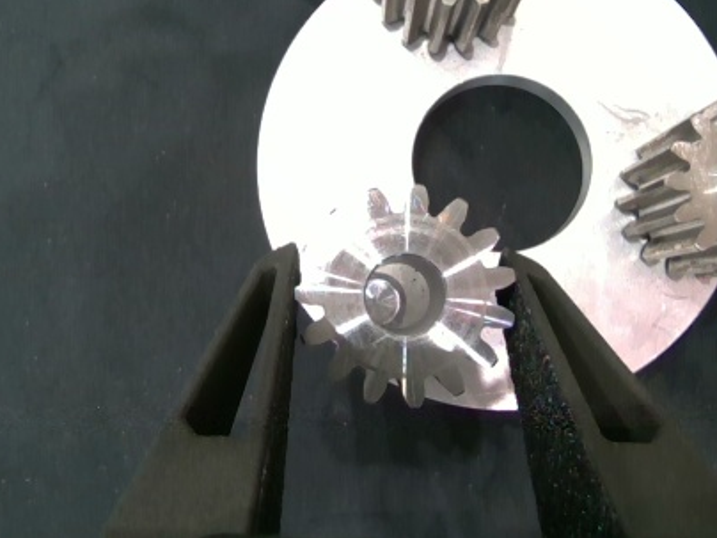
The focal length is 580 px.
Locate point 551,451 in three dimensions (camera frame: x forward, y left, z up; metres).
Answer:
(0.090, -0.030, -0.029)

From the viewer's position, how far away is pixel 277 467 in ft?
0.276

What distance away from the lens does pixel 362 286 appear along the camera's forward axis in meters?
0.106

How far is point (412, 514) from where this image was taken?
16.3 cm

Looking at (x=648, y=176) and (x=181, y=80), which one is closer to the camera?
(x=648, y=176)

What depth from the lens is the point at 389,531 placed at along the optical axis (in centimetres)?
16.3

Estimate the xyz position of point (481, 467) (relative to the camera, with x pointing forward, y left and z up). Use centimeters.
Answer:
(16.5, -3.6, -5.7)

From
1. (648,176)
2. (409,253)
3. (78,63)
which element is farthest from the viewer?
(78,63)

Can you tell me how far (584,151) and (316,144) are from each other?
0.255 feet

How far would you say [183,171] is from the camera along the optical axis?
169 mm

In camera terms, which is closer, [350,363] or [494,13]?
[350,363]

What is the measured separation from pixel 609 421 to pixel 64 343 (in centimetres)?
14.5

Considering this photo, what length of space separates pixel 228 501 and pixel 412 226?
59 mm

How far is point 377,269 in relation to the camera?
0.106m

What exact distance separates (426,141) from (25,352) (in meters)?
0.132

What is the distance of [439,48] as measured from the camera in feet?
0.533

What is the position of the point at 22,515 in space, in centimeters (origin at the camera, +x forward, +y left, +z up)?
(15.8, 9.5, -7.0)

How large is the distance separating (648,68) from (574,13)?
0.027 meters

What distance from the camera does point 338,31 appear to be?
16.5 cm

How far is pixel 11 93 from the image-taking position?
17.0 centimetres

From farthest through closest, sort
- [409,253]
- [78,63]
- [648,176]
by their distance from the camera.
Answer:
[78,63]
[648,176]
[409,253]

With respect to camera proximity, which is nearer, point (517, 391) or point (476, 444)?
point (517, 391)
